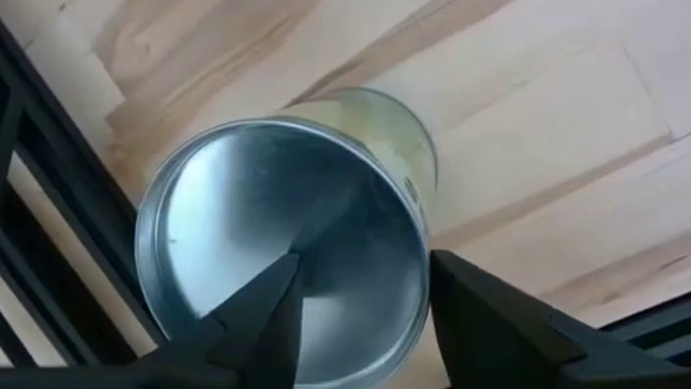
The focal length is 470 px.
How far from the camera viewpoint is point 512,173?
0.616 feet

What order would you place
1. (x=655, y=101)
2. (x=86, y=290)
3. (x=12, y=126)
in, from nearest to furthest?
(x=655, y=101) → (x=12, y=126) → (x=86, y=290)

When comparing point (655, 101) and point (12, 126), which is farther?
point (12, 126)

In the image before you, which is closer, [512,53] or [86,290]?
[512,53]

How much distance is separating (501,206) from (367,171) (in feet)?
0.366

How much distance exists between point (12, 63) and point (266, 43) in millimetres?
117

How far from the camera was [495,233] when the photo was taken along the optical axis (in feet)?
0.643

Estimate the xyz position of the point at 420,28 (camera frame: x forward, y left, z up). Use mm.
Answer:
(177, -27, 62)

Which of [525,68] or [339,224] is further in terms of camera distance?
[525,68]

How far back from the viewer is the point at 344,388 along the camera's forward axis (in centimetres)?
10.7

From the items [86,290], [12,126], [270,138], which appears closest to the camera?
[270,138]

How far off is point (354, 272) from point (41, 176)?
17.3cm

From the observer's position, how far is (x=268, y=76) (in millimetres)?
191

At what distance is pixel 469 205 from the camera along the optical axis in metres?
0.194

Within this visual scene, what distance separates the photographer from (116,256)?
0.706 ft

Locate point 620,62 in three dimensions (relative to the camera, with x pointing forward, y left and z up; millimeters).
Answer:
(171, -96, 47)

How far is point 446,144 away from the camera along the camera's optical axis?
0.618 ft

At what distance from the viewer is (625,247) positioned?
19.0 centimetres

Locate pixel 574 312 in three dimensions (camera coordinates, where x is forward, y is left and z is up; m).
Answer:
(0.200, -0.094, -0.049)

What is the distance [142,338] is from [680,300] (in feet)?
0.764

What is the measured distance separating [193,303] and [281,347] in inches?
1.53

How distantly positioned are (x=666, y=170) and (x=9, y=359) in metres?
0.300

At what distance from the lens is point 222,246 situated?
0.344 feet
